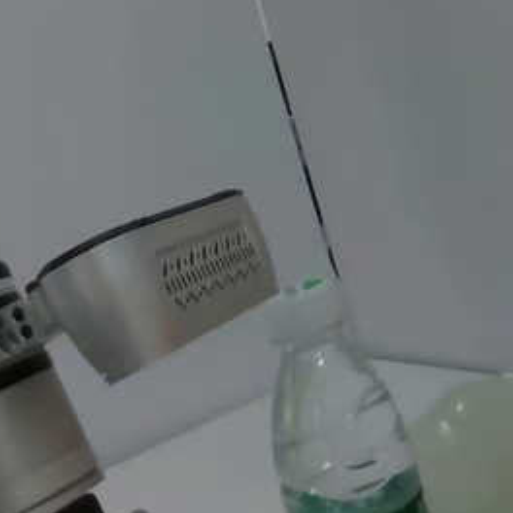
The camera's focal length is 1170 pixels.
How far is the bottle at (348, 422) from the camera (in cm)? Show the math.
Physical size ≈ 5.4 cm
Edges: (274, 442), (396, 410)
Apparent size = sqrt((396 - 274)^2 + (442 - 410)^2) = 126 px
Depth = focal length * physical size / apparent size = 1170 * 5.4 / 126 = 50.1 cm
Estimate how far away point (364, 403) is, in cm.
50.4
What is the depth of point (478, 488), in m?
0.649
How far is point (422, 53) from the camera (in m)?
0.891
